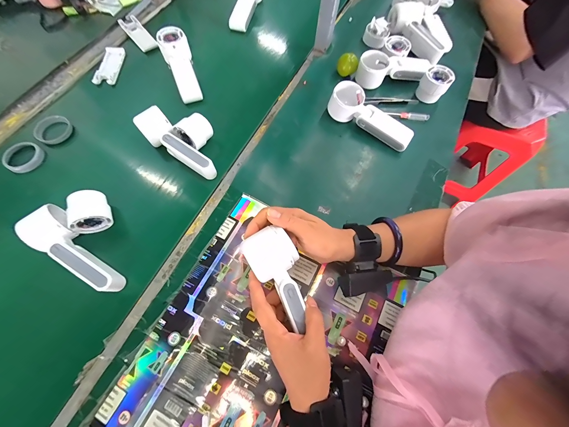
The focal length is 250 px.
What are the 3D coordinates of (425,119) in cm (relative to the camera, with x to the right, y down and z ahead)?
(28.2, -18.8, 48.9)

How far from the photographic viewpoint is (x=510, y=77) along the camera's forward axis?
725mm

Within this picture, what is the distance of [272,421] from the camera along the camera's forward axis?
30.5 centimetres

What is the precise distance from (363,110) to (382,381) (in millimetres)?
423

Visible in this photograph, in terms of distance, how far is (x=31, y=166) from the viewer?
43.3 cm

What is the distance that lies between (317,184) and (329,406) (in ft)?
1.001

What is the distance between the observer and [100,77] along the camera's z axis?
0.513 m

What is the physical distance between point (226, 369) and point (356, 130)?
1.491ft

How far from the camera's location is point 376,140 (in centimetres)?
47.1

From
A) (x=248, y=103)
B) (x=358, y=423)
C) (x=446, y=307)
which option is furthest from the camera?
(x=248, y=103)

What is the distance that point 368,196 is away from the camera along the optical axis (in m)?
0.425

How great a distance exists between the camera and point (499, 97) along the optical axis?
0.757 meters

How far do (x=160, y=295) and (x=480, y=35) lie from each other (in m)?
0.915

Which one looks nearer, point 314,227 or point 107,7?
point 314,227

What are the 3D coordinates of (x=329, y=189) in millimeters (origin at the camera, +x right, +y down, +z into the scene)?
(78, -42, 427)

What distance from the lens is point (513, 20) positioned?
568 millimetres

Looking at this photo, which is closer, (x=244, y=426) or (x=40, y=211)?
(x=244, y=426)

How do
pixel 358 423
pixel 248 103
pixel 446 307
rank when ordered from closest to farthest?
pixel 446 307, pixel 358 423, pixel 248 103

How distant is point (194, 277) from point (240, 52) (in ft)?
1.948

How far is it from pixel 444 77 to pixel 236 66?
49.6 cm

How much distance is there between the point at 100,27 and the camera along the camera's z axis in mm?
584

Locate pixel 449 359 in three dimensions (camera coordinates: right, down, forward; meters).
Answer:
(0.156, 0.138, 0.233)

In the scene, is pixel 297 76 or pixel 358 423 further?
pixel 297 76
